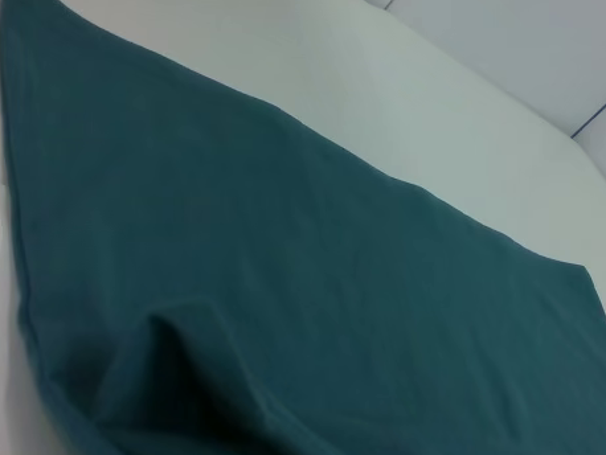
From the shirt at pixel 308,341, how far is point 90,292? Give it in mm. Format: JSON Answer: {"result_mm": 116}
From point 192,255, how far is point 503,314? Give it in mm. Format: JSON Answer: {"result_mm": 267}
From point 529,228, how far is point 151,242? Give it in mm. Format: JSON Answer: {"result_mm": 468}
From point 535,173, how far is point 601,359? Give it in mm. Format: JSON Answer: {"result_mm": 320}
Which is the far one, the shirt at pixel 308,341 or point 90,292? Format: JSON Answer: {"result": "shirt at pixel 308,341"}
